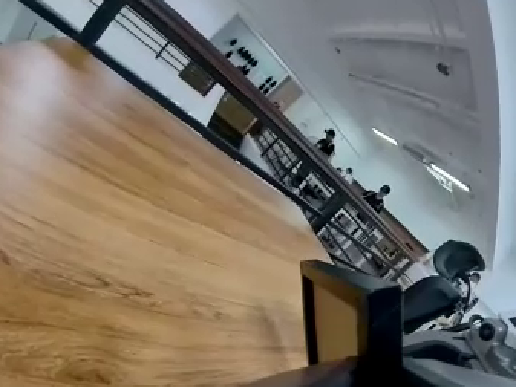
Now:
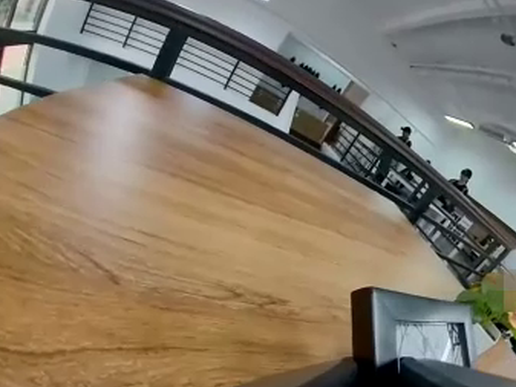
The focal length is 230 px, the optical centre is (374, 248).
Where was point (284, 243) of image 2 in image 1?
[160, 239]
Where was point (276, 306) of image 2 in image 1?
[140, 298]
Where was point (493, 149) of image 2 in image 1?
[412, 167]
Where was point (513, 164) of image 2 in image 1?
[428, 184]
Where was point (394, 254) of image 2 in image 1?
[284, 259]
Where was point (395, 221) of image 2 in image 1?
[297, 227]
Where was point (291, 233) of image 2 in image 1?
[171, 229]
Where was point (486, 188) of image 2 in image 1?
[400, 203]
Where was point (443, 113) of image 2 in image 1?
[371, 126]
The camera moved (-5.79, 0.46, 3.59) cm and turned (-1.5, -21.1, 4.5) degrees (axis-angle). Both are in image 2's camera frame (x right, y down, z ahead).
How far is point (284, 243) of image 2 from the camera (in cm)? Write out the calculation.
Same point in image 1: (160, 239)
Lens distortion: too large to triangulate
Depth by eye ~ 27.9 cm
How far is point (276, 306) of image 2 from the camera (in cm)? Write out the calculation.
Same point in image 1: (140, 298)
Lens distortion: too large to triangulate
Depth by eye ~ 19.9 cm
